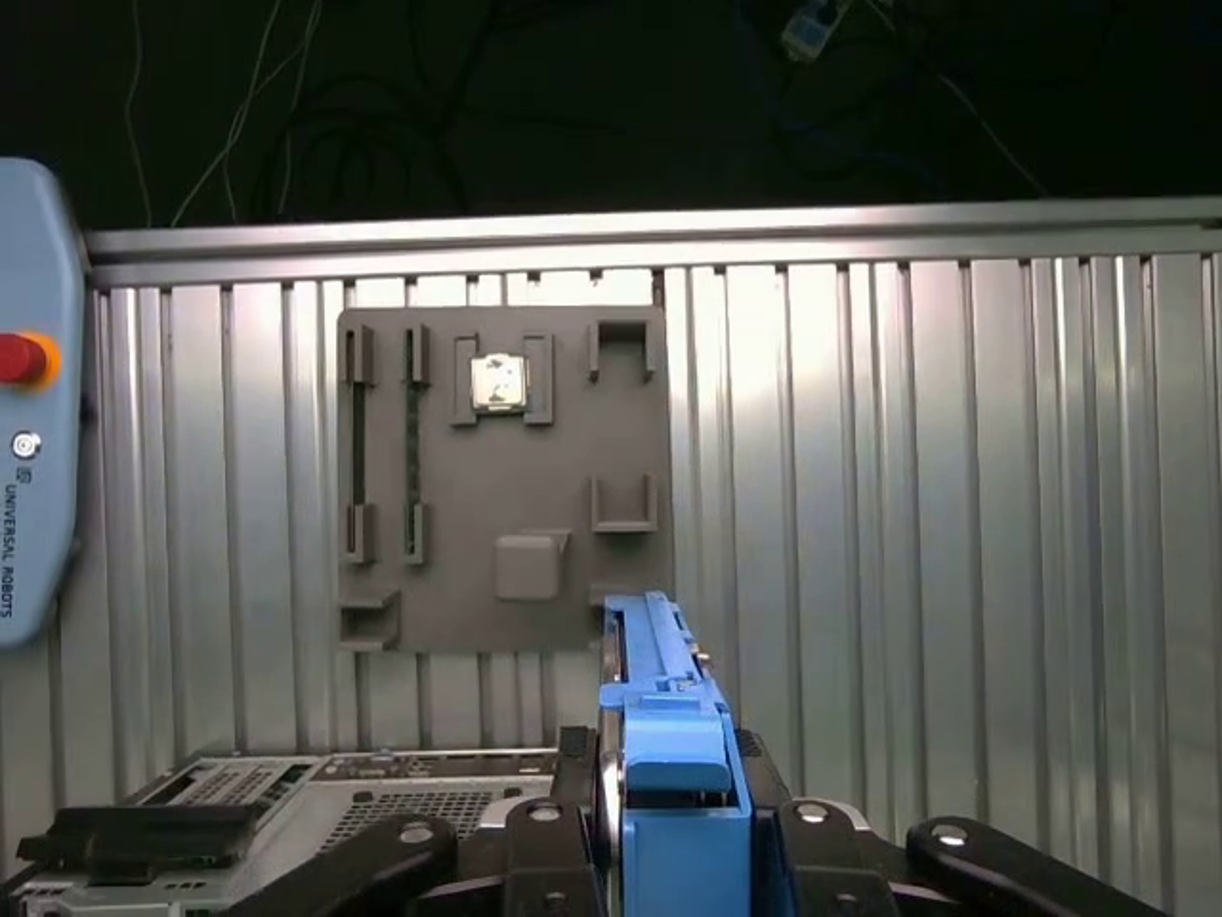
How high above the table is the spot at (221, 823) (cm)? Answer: 14.2
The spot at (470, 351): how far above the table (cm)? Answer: 1.8
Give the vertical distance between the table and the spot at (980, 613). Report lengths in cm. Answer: 0.0
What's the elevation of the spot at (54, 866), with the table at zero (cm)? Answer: 15.2
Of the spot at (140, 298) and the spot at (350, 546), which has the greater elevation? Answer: spot at (350, 546)
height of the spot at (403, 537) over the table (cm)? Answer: 2.4
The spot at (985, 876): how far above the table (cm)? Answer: 39.0
